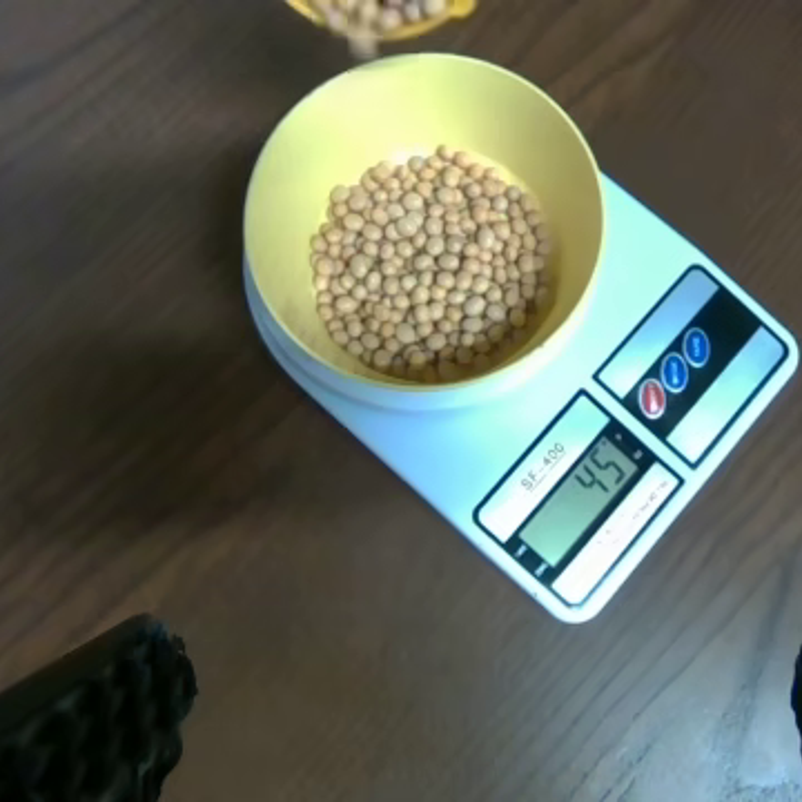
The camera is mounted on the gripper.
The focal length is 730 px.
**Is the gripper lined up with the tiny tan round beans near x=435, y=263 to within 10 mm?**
Nope

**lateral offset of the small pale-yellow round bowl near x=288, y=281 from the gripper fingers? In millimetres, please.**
left by 73

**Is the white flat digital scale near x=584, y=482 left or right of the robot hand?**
right

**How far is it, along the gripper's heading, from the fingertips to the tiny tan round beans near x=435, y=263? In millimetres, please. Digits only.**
199

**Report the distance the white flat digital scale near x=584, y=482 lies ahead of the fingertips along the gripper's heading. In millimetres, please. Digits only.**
172

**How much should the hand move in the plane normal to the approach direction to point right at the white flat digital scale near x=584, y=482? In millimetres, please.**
right by 35; down by 81

